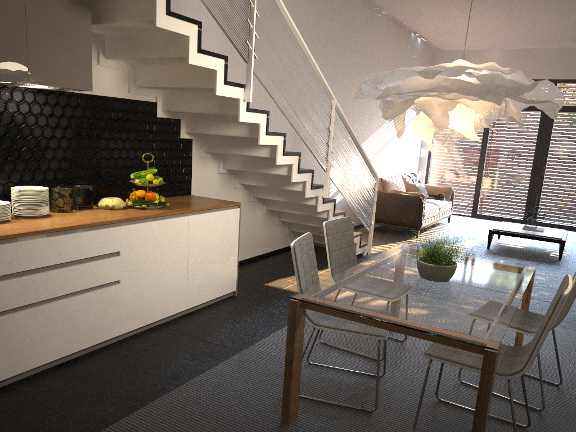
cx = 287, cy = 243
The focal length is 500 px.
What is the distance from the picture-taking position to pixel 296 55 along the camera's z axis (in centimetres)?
429

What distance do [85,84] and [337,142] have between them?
8.99 ft

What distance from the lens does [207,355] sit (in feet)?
11.3

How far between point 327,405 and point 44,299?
178cm

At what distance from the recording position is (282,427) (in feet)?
8.65

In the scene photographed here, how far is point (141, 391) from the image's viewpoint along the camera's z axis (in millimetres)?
2904

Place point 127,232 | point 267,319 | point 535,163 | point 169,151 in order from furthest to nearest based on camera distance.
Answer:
point 535,163 → point 169,151 → point 267,319 → point 127,232

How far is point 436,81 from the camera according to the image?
2.57 metres

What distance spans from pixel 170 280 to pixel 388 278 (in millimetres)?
1763

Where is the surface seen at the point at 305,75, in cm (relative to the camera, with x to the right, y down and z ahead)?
(16, -151, 448)

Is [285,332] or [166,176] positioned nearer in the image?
[285,332]

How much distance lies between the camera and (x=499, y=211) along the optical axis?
10.7 meters

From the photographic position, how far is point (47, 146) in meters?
3.46

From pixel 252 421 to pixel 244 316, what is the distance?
1570 millimetres

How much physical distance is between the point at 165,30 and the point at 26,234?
1640mm

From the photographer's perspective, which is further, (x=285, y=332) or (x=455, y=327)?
(x=285, y=332)

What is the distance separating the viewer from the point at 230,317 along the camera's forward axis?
4150mm

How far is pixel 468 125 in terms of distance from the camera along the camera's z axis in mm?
2722

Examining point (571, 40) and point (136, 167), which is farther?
point (571, 40)

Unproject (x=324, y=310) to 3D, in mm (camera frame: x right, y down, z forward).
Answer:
(185, 338, 2497)

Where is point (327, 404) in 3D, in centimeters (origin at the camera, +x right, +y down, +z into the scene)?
(23, 93, 289)

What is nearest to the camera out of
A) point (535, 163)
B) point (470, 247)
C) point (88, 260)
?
point (88, 260)

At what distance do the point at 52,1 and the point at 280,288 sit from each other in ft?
10.1
